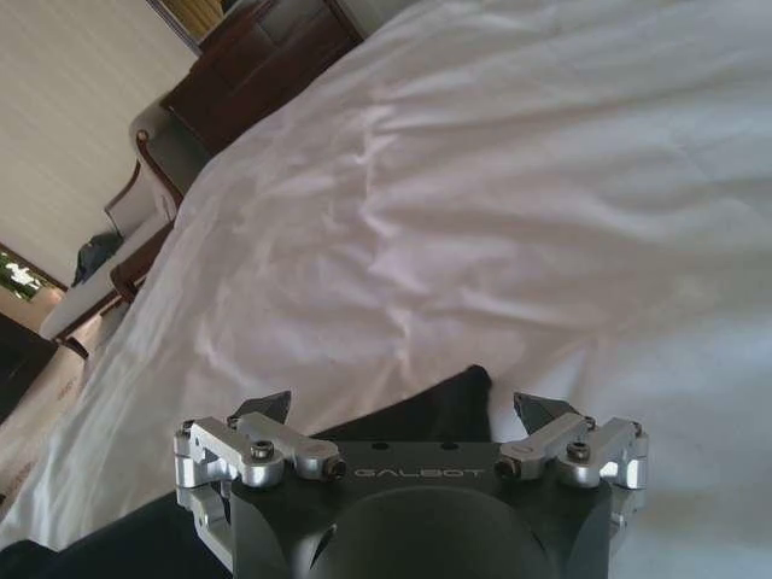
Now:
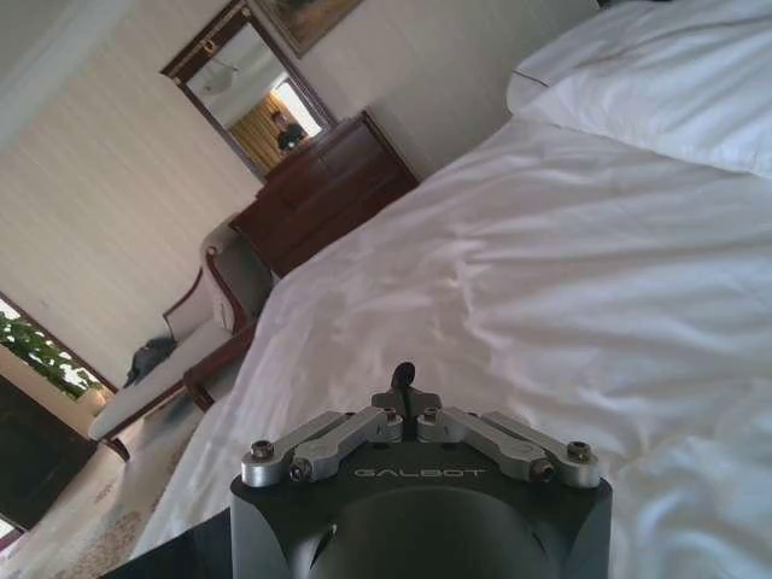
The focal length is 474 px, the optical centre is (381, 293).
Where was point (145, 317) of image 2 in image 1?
[86, 212]
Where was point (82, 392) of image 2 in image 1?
[35, 291]
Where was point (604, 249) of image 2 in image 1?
[526, 107]
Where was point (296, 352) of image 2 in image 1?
[196, 247]
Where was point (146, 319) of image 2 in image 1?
[87, 214]
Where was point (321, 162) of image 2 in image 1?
[260, 27]
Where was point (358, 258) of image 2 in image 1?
[278, 136]
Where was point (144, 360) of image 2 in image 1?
[89, 257]
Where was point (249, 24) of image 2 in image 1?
out of view
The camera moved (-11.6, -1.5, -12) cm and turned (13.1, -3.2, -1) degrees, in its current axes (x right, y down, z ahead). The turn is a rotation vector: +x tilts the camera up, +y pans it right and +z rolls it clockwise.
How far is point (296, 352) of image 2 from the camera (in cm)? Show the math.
In image 1: (196, 247)
Lens distortion: small
With the camera's turn undone = (196, 247) rotated by (-13.1, 3.2, 1) degrees = (225, 353)
Disparity in x = 225 - 296 = -71 px
Pixels from centre = 225 - 381 = -156 px
Depth = (focal length · move right - pixels from centre · move ahead) / disparity = (474 · (-11.6) - (-156) · (-12)) / (-71) = (-5498.4 - 1872) / (-71) = -7370.4 / (-71) = 103.8 cm
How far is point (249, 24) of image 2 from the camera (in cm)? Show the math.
In image 1: out of view, so can't triangulate
Depth ≈ 302.2 cm
